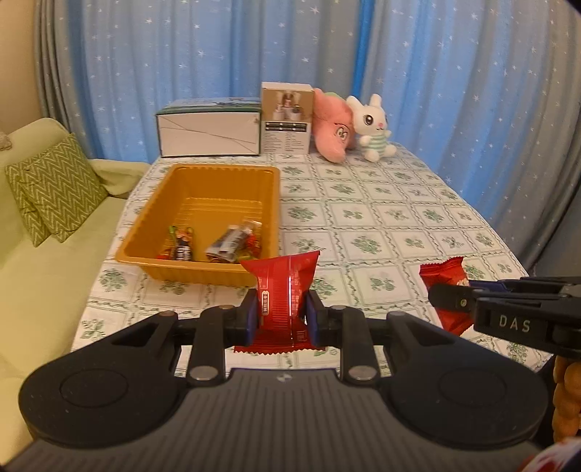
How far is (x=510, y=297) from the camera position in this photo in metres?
0.112

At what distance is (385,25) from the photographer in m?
0.644

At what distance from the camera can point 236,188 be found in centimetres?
52.0

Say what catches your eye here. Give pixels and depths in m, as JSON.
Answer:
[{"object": "white bunny plush", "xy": [372, 129], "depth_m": 0.672}, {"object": "orange tray", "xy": [203, 271], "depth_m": 0.323}, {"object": "green-and-white patterned cloth", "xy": [381, 217], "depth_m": 0.516}, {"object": "white flat box", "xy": [208, 132], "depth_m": 0.646}, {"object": "small carton", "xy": [286, 120], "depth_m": 0.667}, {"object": "pink plush", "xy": [332, 127], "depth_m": 0.695}]

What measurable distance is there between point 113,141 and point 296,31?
3.248 ft

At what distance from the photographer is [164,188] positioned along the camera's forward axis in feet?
1.443

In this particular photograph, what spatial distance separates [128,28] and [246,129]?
0.826 meters

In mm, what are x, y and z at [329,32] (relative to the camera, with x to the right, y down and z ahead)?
(145, -630, 690)

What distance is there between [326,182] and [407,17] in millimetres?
658

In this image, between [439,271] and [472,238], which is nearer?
[439,271]

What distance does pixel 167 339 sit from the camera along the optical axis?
7.8 centimetres

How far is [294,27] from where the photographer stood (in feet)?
2.423

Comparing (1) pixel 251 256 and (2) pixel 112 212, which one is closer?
(1) pixel 251 256

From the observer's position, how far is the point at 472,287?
0.151m

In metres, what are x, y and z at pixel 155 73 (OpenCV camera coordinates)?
(-0.523, -0.638, 0.884)

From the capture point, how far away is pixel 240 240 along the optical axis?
0.387 meters

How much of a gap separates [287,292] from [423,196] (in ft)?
1.913

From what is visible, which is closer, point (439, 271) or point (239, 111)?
point (439, 271)
